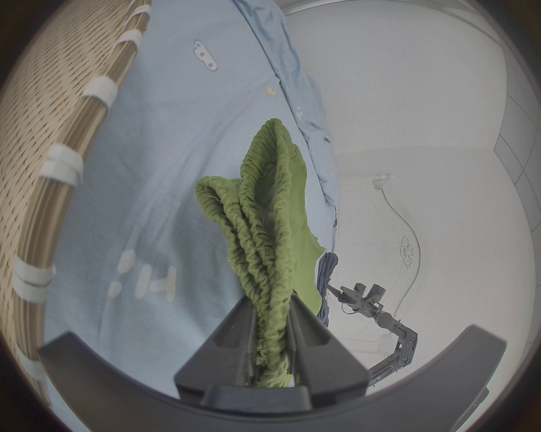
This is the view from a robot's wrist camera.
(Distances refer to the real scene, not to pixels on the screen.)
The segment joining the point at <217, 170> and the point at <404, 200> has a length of 55.2 inches.
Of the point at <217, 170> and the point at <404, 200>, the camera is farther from the point at <404, 200>.
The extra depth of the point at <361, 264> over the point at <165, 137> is 31.3 inches.
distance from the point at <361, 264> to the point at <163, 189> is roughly 44.4 inches
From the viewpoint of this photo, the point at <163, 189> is 3.9 inches away.
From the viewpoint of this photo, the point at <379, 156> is 49.9 inches away.
